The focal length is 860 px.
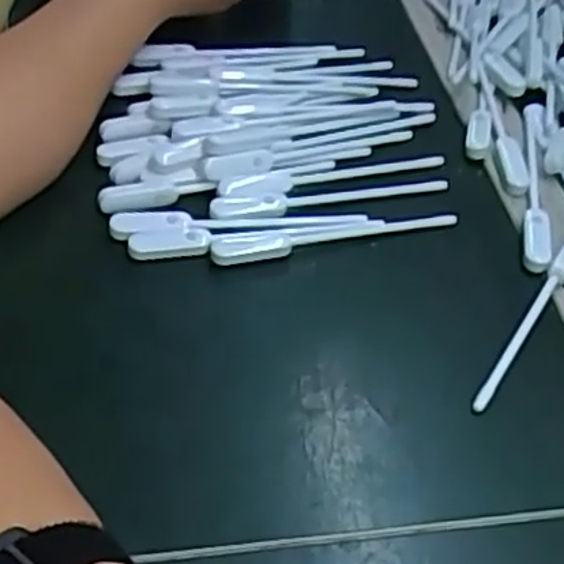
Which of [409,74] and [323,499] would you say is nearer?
[323,499]

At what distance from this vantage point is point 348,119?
1.797 feet

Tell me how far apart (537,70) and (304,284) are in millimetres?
254

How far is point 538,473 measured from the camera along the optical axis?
390 mm

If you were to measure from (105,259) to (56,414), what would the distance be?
10.4 centimetres

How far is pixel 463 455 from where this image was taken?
0.39 m

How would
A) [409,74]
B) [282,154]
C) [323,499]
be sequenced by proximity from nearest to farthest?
[323,499]
[282,154]
[409,74]

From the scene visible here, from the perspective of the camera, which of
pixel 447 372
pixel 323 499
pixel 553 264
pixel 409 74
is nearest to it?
pixel 323 499

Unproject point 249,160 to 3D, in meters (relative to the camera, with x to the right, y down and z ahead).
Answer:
(-0.019, -0.070, 0.498)

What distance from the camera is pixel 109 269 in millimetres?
465

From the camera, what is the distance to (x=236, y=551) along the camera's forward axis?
353 mm

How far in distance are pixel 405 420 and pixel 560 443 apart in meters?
0.07

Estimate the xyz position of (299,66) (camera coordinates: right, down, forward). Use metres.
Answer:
(0.011, -0.146, 0.591)

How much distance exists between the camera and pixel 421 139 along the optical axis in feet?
1.79

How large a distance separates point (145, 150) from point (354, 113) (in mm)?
137

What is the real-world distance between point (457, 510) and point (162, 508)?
0.13 meters

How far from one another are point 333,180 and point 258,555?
23.6cm

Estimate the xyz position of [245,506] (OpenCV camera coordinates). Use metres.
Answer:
(-0.015, 0.096, 0.365)

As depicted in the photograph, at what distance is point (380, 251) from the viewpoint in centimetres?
48.2

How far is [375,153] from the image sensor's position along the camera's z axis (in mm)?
535

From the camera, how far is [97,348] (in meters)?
0.43

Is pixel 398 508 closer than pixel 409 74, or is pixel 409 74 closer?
pixel 398 508

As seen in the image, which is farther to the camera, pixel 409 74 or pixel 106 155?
pixel 409 74
